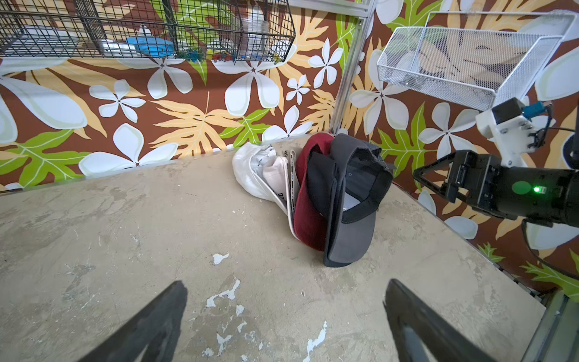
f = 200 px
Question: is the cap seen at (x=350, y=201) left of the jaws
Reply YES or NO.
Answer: NO

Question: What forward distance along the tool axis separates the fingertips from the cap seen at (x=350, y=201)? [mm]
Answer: 327 millimetres

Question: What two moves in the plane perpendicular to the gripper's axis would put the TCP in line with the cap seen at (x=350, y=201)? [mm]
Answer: right 143 millimetres, down 164 millimetres

